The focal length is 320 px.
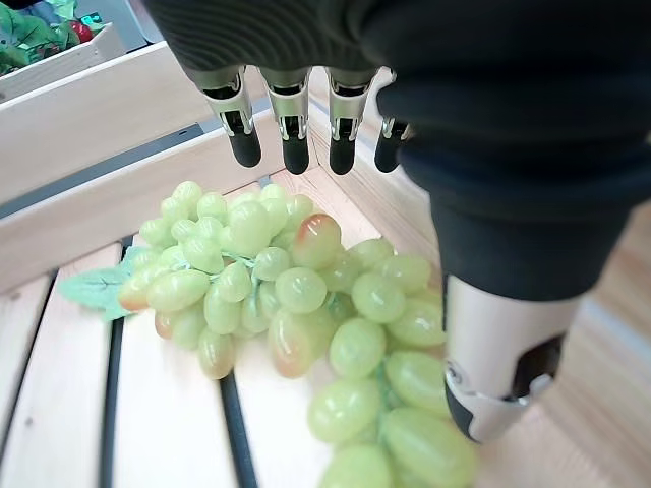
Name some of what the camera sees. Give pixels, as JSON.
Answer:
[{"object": "grapes", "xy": [305, 295]}]

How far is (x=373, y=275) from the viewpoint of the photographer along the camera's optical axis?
5.49 inches

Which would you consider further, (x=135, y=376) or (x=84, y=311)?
(x=84, y=311)

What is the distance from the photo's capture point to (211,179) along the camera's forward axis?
292 mm

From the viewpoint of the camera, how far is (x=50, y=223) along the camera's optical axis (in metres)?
0.263

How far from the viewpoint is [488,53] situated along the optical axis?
1.61 inches

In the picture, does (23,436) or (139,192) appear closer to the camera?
(23,436)

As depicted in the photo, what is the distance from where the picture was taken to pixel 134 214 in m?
0.283

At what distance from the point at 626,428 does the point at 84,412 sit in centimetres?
25.8

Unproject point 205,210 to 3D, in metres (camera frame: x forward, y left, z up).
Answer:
(0.197, 0.078, 0.032)

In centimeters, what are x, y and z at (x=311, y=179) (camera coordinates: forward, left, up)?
(28.1, 1.8, 7.3)

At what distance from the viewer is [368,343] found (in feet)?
0.411

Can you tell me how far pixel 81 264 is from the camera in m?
0.281

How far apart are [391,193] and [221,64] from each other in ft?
0.404

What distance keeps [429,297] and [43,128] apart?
0.290 meters

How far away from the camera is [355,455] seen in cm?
11.9

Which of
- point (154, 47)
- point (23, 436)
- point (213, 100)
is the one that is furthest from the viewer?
point (154, 47)

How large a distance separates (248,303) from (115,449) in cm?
10.3
